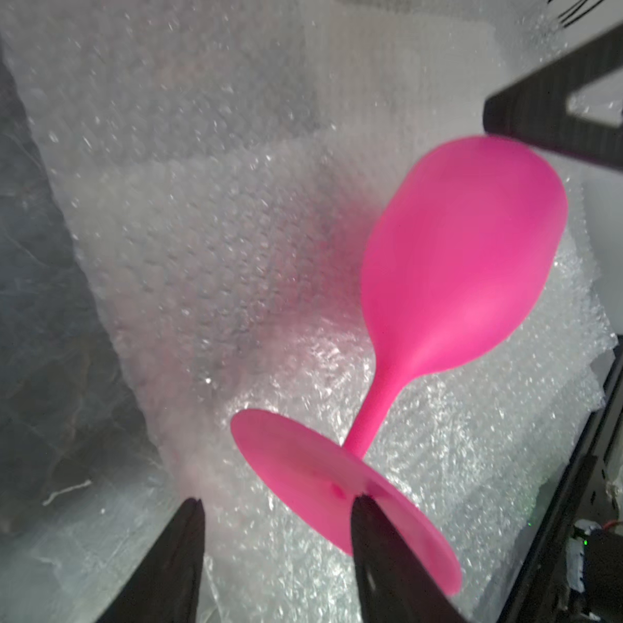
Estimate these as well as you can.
(1) need to line up on the bubble wrap tube, how much each way
[inches] Format: JSON Count right and up as positive.
Solution: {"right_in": -0.8, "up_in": 3.4}
(2) What's the along-axis gap between the gripper tips and the bubble wrap tube, in inches? Format: JSON
Solution: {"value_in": 4.8}
